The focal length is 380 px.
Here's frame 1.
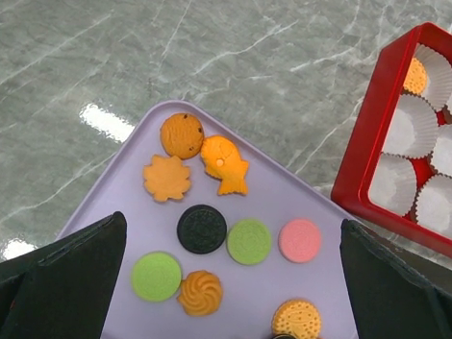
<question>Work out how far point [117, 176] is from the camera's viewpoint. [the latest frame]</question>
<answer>roughly 34.6 cm</answer>
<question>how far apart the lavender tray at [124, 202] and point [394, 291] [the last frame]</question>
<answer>roughly 28.7 cm</answer>
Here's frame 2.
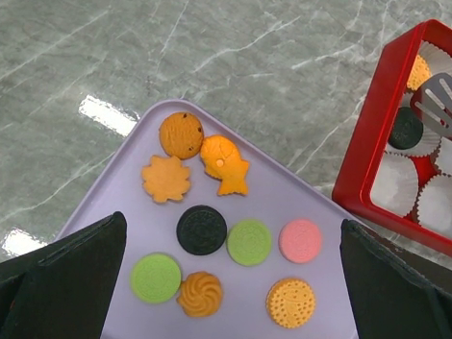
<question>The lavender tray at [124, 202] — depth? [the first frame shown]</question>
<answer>roughly 34.5 cm</answer>
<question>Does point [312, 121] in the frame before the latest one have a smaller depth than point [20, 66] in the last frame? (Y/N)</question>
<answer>N</answer>
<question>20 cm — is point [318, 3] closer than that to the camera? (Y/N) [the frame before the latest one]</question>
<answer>N</answer>
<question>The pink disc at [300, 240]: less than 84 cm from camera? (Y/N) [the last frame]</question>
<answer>Y</answer>
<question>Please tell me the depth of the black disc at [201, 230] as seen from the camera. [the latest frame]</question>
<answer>roughly 34.3 cm</answer>
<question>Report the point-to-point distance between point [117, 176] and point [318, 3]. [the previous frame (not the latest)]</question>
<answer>roughly 28.2 cm</answer>
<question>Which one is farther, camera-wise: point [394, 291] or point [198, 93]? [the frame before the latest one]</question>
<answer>point [198, 93]</answer>
